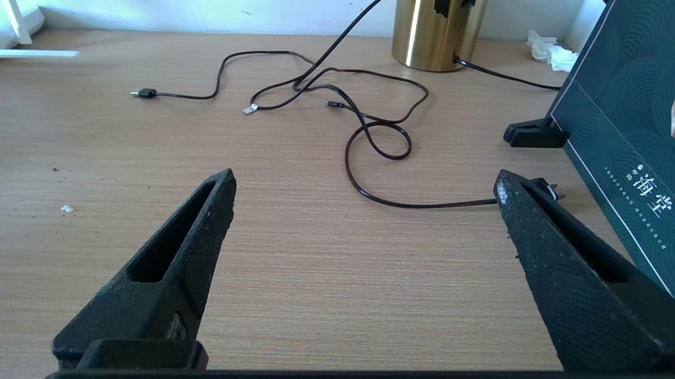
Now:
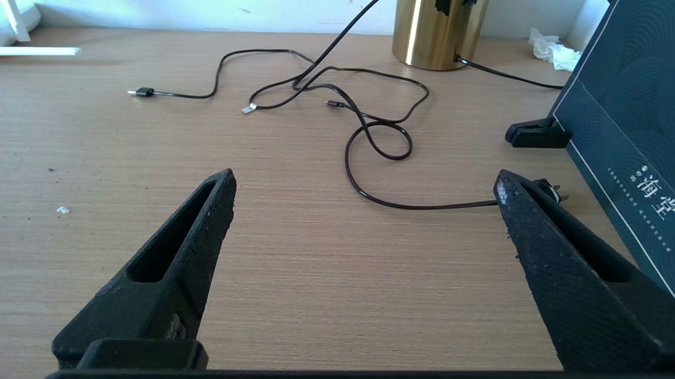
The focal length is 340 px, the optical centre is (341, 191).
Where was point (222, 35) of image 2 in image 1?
[224, 36]
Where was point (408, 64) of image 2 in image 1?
[407, 65]
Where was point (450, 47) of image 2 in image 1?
[449, 49]
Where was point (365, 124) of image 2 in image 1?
[364, 124]
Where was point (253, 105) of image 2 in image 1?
[254, 106]
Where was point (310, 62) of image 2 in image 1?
[310, 63]
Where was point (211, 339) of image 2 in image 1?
[213, 335]
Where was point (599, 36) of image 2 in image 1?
[595, 37]
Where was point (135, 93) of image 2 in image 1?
[137, 94]
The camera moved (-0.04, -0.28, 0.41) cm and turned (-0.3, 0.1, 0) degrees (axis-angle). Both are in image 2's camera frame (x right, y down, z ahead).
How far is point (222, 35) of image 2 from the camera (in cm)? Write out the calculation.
Match in image 1: (224, 36)
Lens distortion: small
Corrected for the turn = (224, 36) rotated by (0.3, -0.1, 0) degrees = (223, 34)
Disparity in x = 223 - 222 = 1 px, too small to triangulate
Depth by eye ~ 54.0 cm
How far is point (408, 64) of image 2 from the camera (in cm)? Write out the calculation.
Match in image 1: (407, 65)
Lens distortion: small
Corrected for the turn = (407, 65) rotated by (0.3, -0.1, 0) degrees = (407, 63)
Disparity in x = 407 - 408 = -1 px, too small to triangulate
Depth by eye ~ 47.5 cm
